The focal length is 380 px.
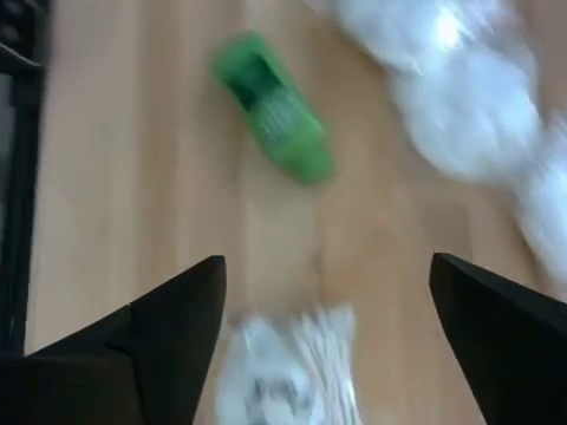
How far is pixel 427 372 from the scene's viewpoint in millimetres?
211

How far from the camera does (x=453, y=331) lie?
4.03 inches

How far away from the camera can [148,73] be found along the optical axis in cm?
26.2

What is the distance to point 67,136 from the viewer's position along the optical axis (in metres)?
0.261

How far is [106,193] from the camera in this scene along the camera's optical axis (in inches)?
9.89

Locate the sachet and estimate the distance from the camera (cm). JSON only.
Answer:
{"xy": [284, 372], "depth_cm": 18.6}

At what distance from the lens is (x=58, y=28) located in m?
0.277

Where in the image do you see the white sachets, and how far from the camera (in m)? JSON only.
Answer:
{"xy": [480, 87], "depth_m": 0.211}

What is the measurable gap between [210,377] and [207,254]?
0.071 meters

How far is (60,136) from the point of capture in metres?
0.262

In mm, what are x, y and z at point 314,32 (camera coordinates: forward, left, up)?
(252, -21, 119)

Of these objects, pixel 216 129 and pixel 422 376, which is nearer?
pixel 422 376

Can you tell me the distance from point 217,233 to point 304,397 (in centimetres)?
10.6

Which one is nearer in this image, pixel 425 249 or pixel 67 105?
pixel 425 249

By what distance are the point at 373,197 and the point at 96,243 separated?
17.5cm

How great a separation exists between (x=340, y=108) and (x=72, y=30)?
19.8 cm

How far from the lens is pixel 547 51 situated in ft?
0.761

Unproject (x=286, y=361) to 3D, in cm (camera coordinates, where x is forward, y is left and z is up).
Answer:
(18.9, -0.2, -7.3)

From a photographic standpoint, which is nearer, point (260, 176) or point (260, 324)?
point (260, 324)
